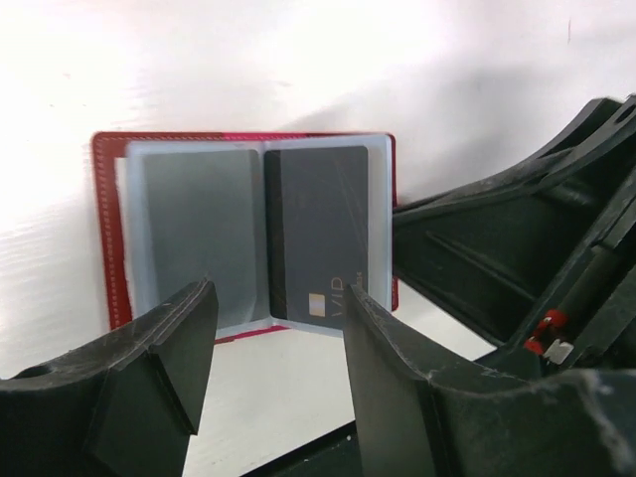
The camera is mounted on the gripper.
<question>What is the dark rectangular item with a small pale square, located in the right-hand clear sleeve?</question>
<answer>It appears to be a dark payment-style card.</answer>
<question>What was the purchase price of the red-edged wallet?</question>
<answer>Cannot tell from the photo.</answer>
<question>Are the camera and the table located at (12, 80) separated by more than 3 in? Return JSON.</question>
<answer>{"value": true}</answer>
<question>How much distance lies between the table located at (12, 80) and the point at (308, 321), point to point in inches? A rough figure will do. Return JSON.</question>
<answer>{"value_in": 6}</answer>
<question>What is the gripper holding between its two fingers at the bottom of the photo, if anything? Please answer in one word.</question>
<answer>Nothing.</answer>
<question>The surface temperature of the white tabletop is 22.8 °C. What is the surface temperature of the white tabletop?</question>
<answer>22.8 °C.</answer>
